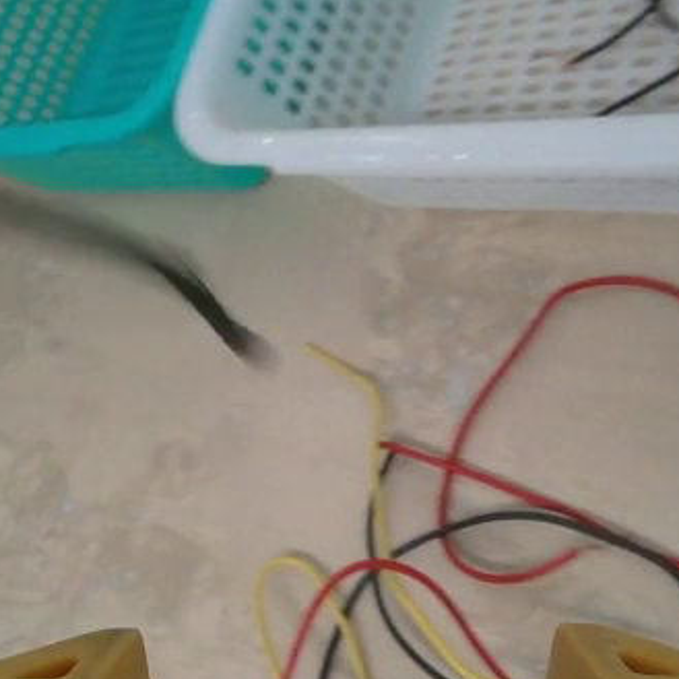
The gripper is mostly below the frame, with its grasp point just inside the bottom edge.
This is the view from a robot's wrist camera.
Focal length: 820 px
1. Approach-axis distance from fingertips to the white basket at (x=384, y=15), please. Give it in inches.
It's 13.9 in.
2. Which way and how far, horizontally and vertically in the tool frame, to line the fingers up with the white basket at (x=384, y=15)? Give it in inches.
Go 0.6 in right and 2.0 in up.
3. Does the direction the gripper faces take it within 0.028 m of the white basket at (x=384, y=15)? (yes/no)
no
